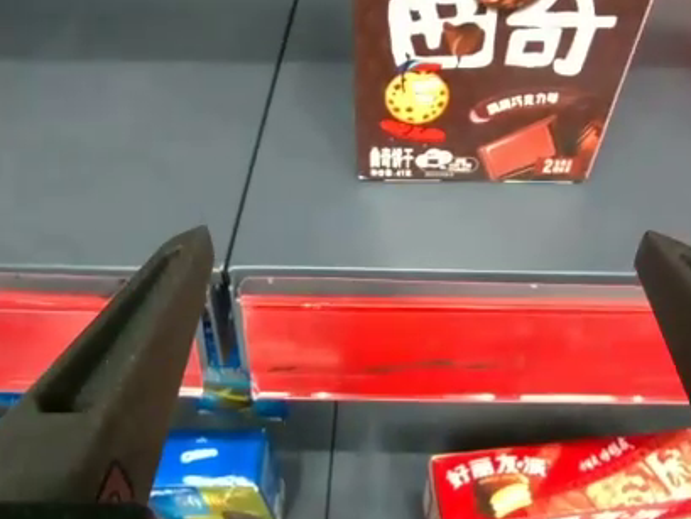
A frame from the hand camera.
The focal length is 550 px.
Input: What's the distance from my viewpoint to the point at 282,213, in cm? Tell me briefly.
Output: The point at 282,213 is at a depth of 20.5 centimeters.
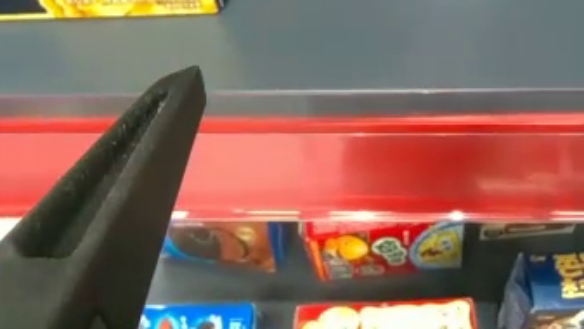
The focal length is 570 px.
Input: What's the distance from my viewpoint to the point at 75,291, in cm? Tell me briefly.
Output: The point at 75,291 is at a depth of 8.1 centimeters.
